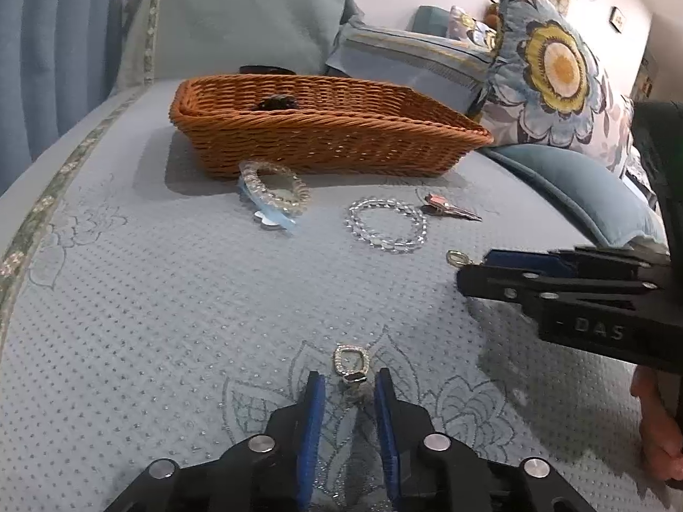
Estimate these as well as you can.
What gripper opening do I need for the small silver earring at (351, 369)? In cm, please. approximately 1.5 cm
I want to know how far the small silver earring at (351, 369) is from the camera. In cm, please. approximately 13.8 cm
